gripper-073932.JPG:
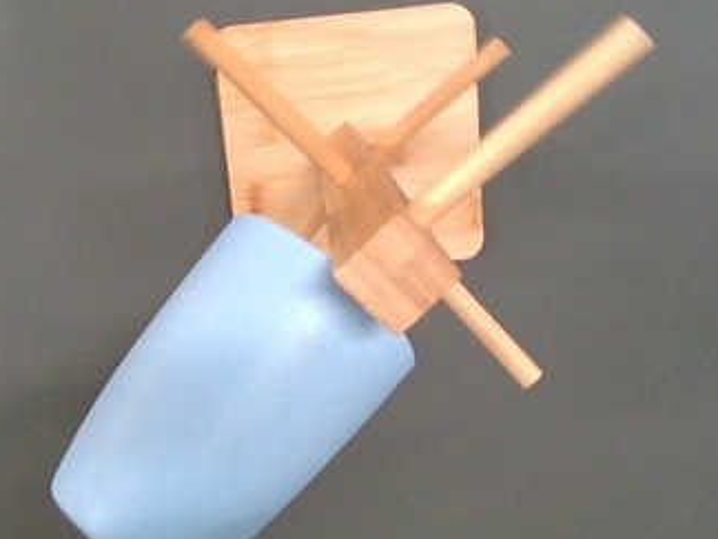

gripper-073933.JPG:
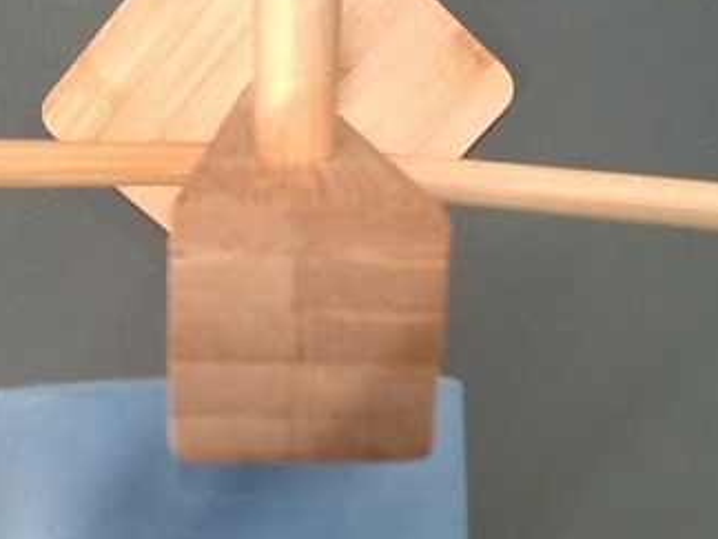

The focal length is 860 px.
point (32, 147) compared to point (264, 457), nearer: Point (264, 457)
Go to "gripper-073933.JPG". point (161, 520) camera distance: 0.111m
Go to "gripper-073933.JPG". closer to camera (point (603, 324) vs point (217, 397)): Point (217, 397)
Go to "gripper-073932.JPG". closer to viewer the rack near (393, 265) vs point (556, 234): The rack near (393, 265)
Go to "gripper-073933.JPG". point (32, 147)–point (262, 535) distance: 0.099m
